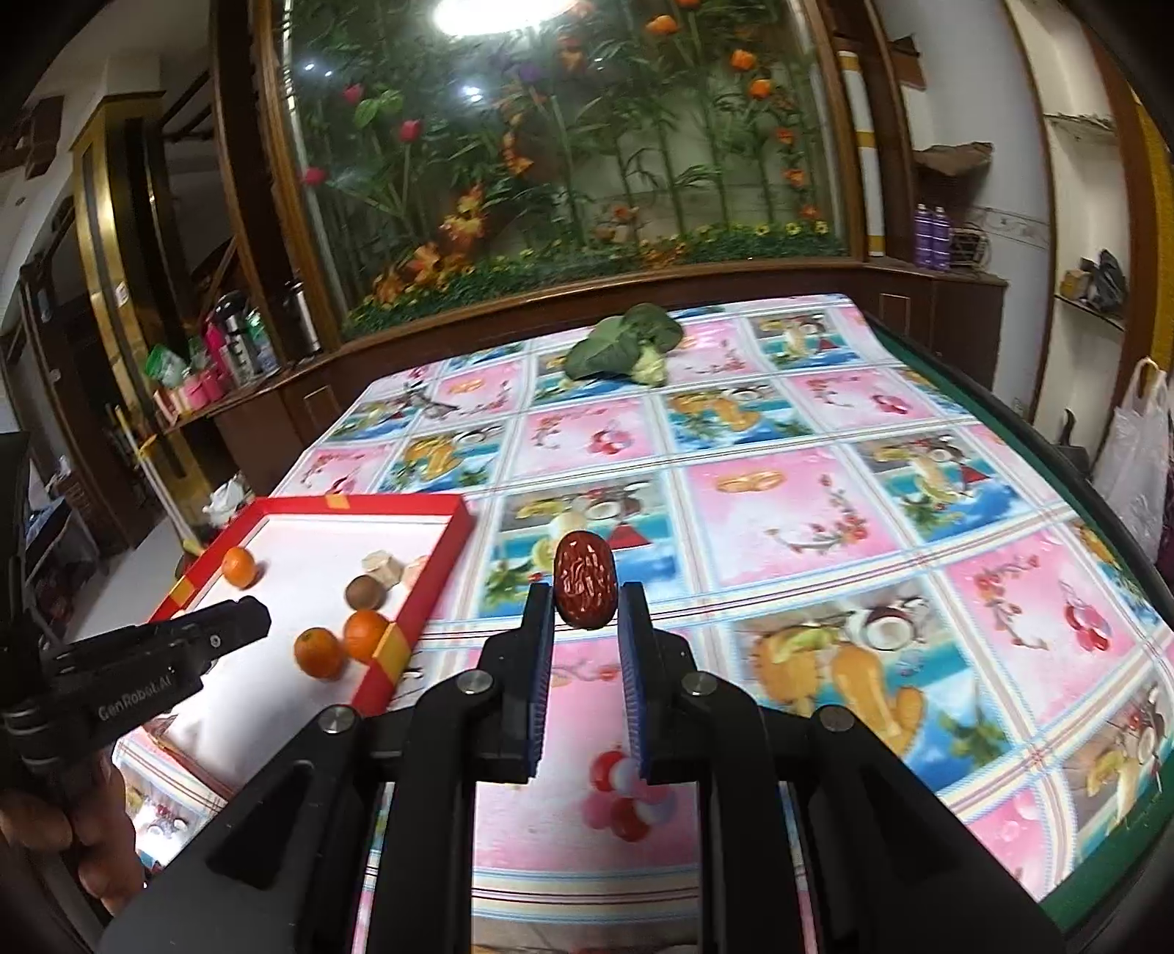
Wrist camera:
Q: Does the reddish date stretch wider than 2 in?
(A) No
(B) Yes
A: (A)
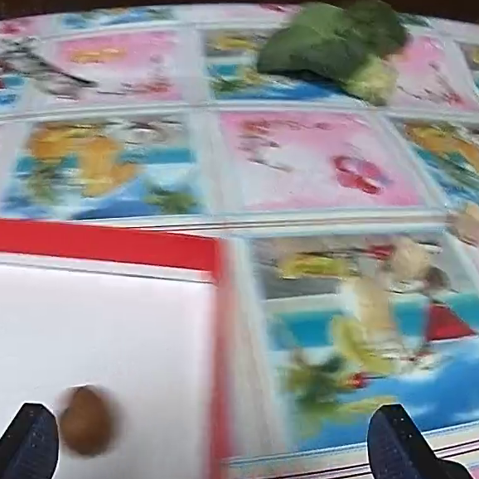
Q: Does the brown round fruit @ (87, 415) stretch wider than 1.2 in?
(A) No
(B) Yes
A: (A)
